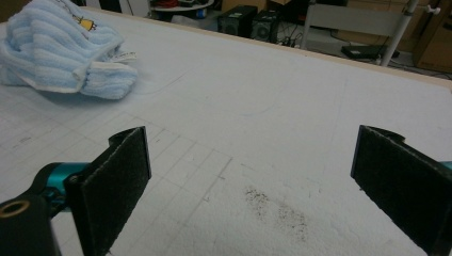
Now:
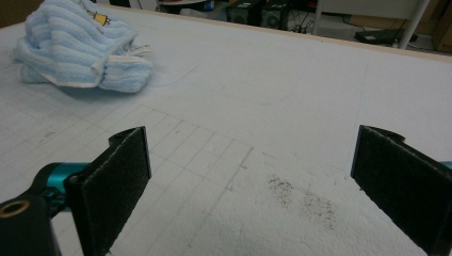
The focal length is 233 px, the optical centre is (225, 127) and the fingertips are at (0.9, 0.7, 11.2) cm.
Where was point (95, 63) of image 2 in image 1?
[77, 68]
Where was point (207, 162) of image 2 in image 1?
[186, 172]
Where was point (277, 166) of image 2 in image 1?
[255, 178]
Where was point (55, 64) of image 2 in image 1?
[36, 68]
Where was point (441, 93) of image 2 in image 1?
[413, 110]
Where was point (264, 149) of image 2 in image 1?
[243, 161]
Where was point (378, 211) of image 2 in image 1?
[350, 223]
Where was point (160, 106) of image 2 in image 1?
[142, 114]
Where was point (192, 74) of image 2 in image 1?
[177, 82]
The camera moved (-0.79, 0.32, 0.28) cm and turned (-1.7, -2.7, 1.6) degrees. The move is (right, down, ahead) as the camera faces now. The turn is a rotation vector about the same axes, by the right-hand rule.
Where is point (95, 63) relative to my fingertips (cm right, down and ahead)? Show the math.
Match in image 1: (77, 68)
Lens distortion: small
Without the rotation = (77, 68) rotated by (1.7, 2.7, -1.6) degrees = (89, 66)
Disparity in x = 89 - 95 = -6 px, too small to triangulate
Depth by eye: about 24.7 cm
Right of the camera: about -14.0 cm
Down from the camera: about -6.9 cm
Offset = (right, down, depth) - fingertips = (-14.0, -6.9, 24.7) - (0.9, 0.7, 11.2) = (-14.9, -7.6, 13.5) cm
Between the fingers? no
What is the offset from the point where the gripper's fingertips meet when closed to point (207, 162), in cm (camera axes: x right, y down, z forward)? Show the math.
Match in image 1: (186, 172)
Lens distortion: small
Without the rotation = (186, 172) rotated by (1.7, 2.7, -1.6) degrees = (199, 165)
Disparity in x = 199 - 207 = -8 px, too small to triangulate
Depth by eye: about 19.1 cm
Right of the camera = (x - centre x) * depth / focal length = (207 - 225) * 19.1 / 233 = -1.5 cm
Down from the camera = (y - centre y) * depth / focal length = (162 - 127) * 19.1 / 233 = 2.9 cm
Offset = (right, down, depth) - fingertips = (-1.5, 2.9, 19.1) - (0.9, 0.7, 11.2) = (-2.4, 2.2, 7.9) cm
Between the fingers? no
